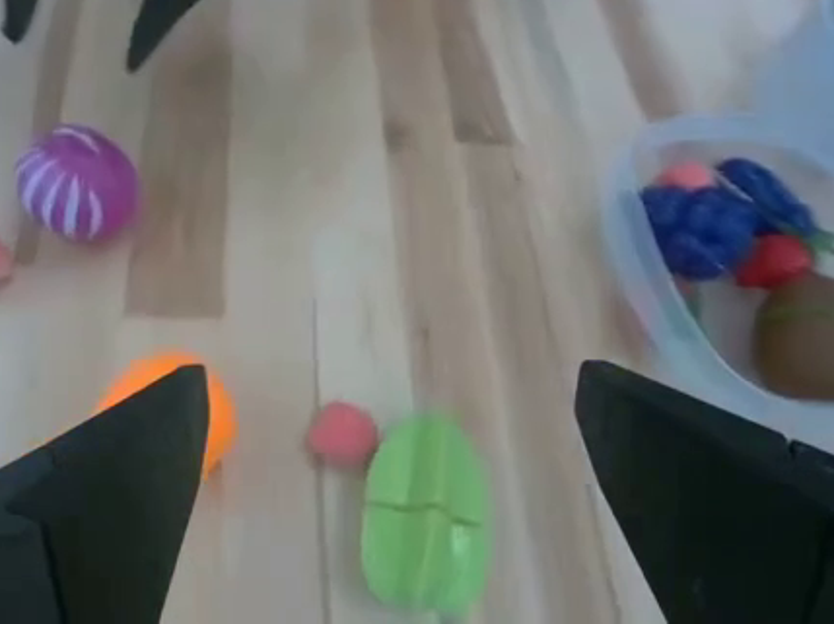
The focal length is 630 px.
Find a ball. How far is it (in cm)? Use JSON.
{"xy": [74, 170], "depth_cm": 26.6}
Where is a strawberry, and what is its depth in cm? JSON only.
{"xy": [780, 261], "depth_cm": 32.0}
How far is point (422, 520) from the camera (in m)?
0.229
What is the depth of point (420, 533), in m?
0.226
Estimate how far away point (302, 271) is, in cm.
31.4
